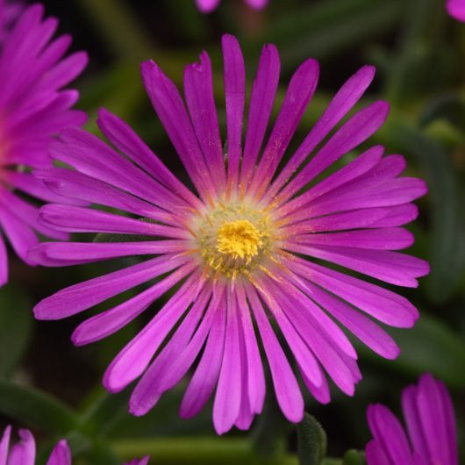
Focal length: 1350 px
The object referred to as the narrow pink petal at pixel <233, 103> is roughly 17 mm long.
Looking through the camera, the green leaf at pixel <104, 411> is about 173 mm away.
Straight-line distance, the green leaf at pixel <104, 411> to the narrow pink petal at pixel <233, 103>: 46 mm.
